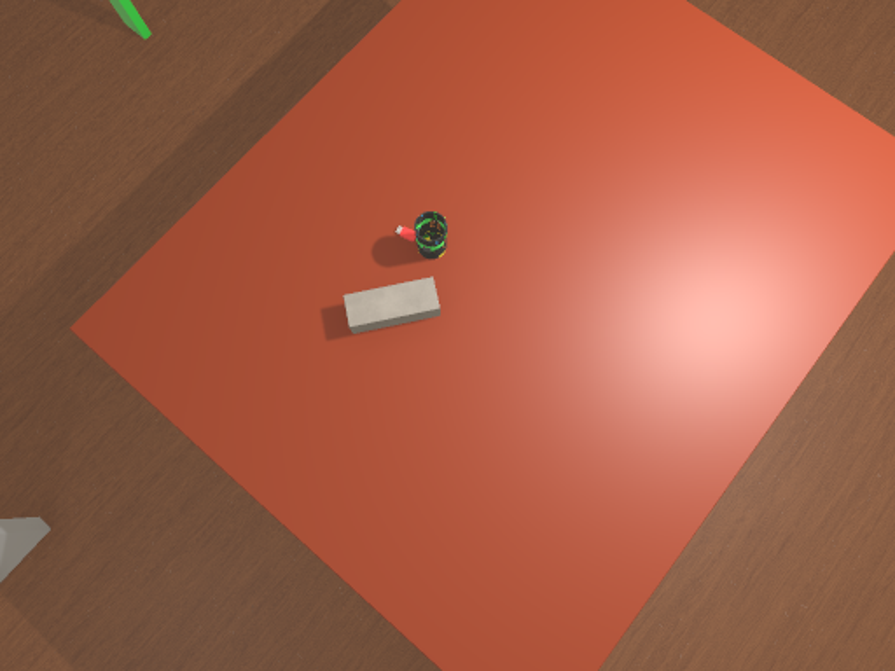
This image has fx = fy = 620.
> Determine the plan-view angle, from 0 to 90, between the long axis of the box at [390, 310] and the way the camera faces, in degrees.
78°
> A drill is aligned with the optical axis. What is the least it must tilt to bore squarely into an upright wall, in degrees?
76°
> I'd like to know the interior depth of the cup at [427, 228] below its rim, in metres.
0.08 m
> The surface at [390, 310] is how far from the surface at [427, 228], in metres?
0.18 m
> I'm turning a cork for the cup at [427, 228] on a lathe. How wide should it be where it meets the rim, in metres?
0.05 m
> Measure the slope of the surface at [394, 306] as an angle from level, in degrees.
1°
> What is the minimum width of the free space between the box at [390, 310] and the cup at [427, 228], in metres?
0.05 m
